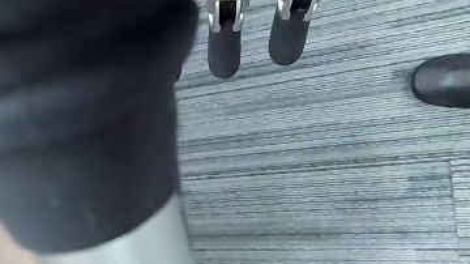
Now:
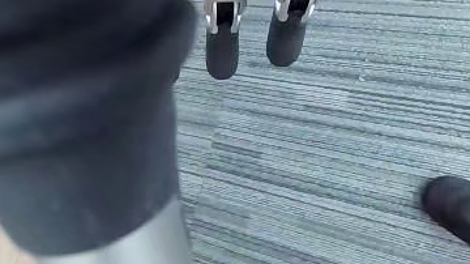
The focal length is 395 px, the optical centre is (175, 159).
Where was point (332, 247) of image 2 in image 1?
[254, 118]
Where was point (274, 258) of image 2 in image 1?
[212, 149]
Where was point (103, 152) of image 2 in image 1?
on the gripper
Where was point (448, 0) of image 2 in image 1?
out of view
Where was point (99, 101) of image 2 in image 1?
on the gripper
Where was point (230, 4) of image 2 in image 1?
on the gripper
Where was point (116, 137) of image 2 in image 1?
on the gripper
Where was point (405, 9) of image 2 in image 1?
out of view
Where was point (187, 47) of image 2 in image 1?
on the gripper
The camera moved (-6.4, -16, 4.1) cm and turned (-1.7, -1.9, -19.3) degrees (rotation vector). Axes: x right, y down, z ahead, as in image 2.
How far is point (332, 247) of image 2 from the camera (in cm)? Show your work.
In image 1: (254, 118)
Lens distortion: small
Corrected for the turn = (254, 118) rotated by (1.7, 1.9, 19.3) degrees = (279, 137)
Parallax in y = 137 - 247 = -110 px
Pixels from centre = 137 - 159 = -22 px
Depth = (focal length * move down - pixels from centre * move ahead) / parallax = (395 * (-16) - (-22) * 4.1) / (-110) = (-6320 - (-90.2)) / (-110) = -6229.8 / (-110) = 56.6 cm
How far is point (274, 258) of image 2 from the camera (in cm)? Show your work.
In image 1: (212, 149)
Lens distortion: small
Corrected for the turn = (212, 149) rotated by (1.7, 1.9, 19.3) degrees = (228, 152)
Parallax in y = 152 - 258 = -106 px
Pixels from centre = 152 - 159 = -7 px
Depth = (focal length * move down - pixels from centre * move ahead) / parallax = (395 * (-16) - (-7) * 4.1) / (-106) = (-6320 - (-28.7)) / (-106) = -6291.3 / (-106) = 59.4 cm
